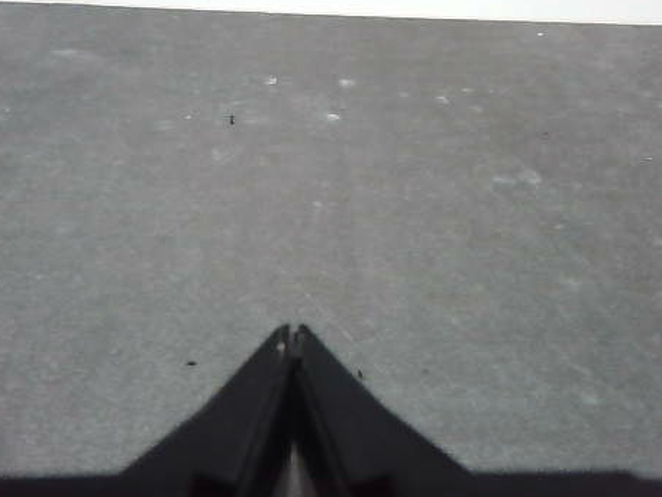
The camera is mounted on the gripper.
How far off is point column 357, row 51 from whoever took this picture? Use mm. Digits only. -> 624
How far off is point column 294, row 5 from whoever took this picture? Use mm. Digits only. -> 713
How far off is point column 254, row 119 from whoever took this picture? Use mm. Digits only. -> 486
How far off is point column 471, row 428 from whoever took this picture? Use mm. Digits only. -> 269
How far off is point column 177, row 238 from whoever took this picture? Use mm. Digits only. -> 355
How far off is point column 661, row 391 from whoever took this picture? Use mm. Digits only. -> 294
